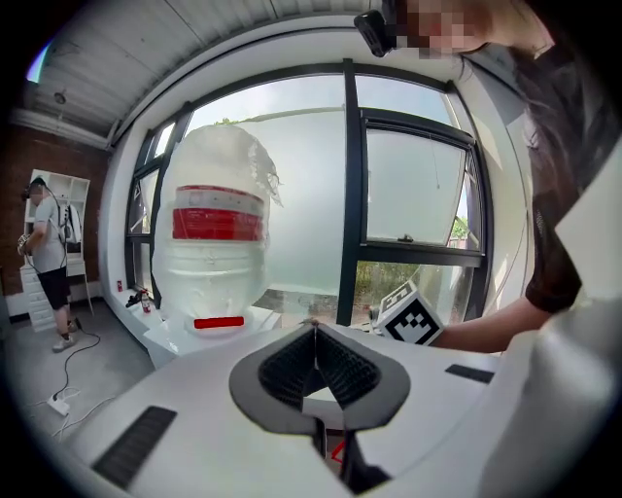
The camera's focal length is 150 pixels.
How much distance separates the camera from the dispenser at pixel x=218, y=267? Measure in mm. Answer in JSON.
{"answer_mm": 248}
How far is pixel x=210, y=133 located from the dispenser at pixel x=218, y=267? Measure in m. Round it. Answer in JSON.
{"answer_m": 0.28}
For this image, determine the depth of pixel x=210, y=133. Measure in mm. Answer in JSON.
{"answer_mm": 221}
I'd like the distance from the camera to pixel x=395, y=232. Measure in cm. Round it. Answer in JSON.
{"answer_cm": 77}
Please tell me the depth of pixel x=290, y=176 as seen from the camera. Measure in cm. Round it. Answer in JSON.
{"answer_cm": 82}
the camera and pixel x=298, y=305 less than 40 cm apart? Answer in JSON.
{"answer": false}
